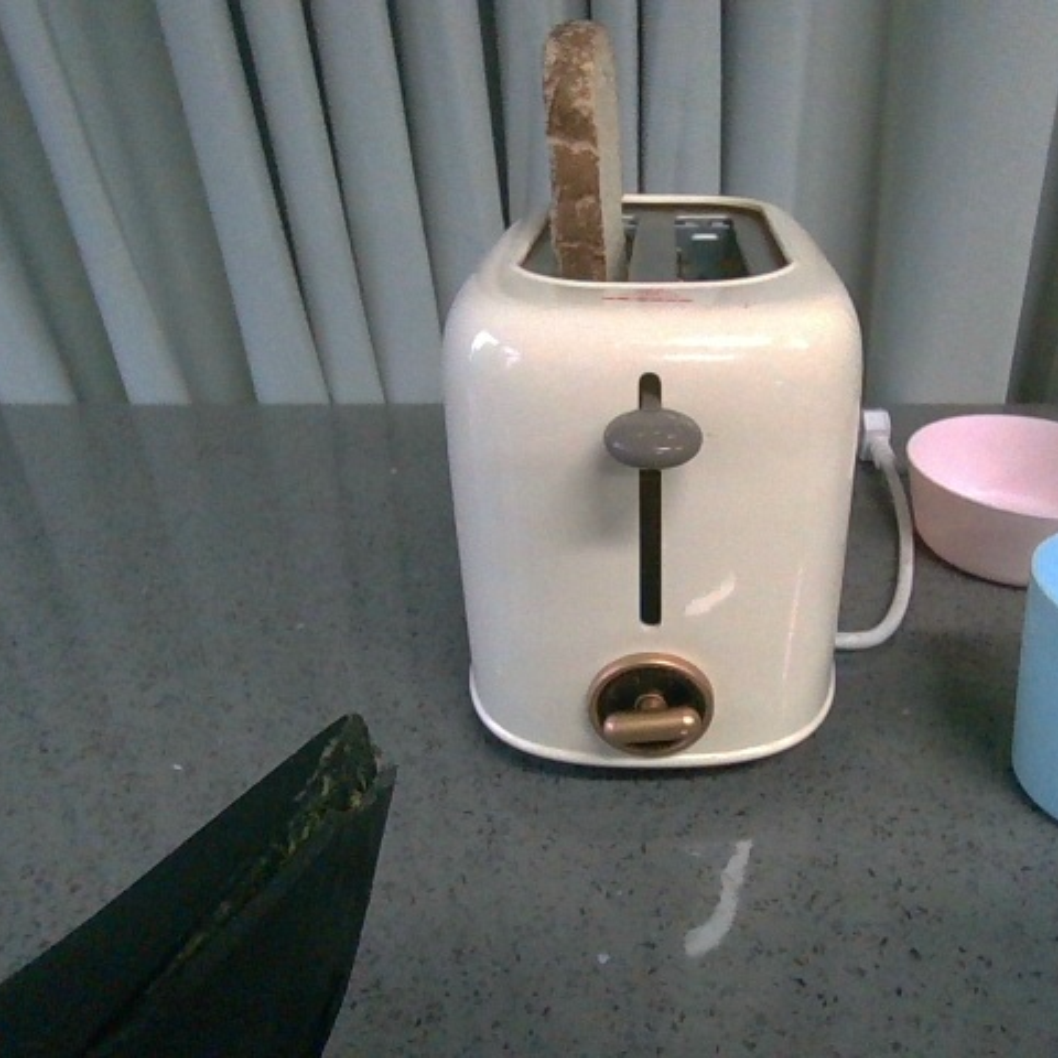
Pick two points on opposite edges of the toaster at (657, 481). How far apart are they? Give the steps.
Actual size ≈ 11.7 cm
Edge pixels: (452, 481), (851, 481)
Apparent size = 851 − 452 = 399 px
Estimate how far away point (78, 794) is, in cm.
29.8
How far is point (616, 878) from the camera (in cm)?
26.8
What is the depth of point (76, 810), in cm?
29.2
